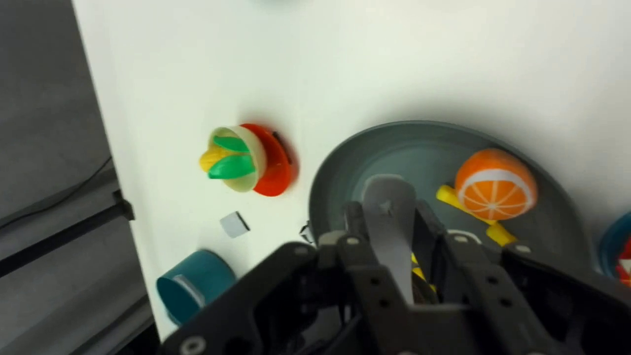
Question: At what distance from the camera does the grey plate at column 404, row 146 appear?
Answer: 33.6 cm.

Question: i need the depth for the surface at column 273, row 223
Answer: 51.1 cm.

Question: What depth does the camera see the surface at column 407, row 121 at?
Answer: 30.9 cm.

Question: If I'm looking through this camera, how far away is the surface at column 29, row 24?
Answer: 99.5 cm.

